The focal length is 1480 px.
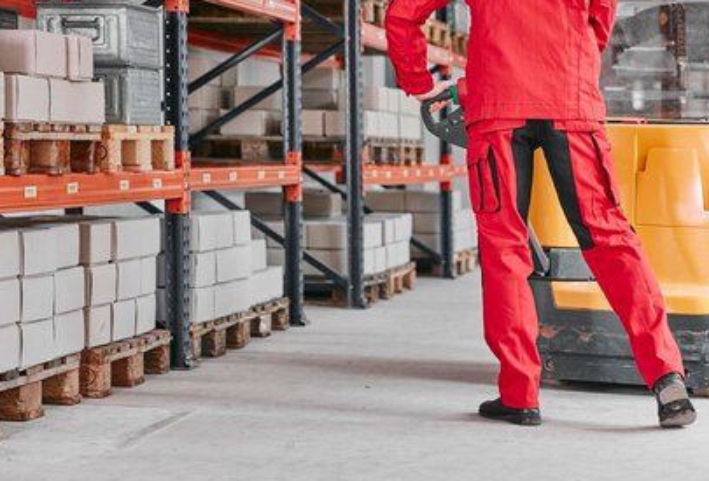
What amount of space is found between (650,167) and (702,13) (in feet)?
3.41

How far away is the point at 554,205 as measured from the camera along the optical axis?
711 centimetres

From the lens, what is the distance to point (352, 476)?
5201 mm

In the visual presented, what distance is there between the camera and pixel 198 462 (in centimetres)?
546

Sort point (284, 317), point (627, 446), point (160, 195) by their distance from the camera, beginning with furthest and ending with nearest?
point (284, 317) > point (160, 195) > point (627, 446)

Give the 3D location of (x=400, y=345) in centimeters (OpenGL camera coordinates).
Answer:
(27, -63, -889)

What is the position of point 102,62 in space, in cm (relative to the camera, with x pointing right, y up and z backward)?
(-121, 86, -707)

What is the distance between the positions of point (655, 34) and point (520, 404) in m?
2.52

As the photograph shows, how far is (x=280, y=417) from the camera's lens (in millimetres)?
6430

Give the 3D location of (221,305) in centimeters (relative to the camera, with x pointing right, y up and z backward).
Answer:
(-77, -37, -850)

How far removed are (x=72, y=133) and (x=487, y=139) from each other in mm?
1865

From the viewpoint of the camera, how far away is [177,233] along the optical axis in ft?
26.0

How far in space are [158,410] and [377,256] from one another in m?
5.09

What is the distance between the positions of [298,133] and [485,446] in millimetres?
4479

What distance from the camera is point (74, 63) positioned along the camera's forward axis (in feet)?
21.2

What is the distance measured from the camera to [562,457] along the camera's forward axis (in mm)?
5528

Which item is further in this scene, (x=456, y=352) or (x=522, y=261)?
(x=456, y=352)

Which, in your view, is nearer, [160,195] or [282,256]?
[160,195]

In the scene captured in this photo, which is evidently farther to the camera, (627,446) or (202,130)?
(202,130)

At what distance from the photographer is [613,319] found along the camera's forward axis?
685 centimetres

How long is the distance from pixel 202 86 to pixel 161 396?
337 centimetres

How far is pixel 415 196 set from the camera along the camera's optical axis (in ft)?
45.7

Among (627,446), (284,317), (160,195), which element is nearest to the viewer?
(627,446)
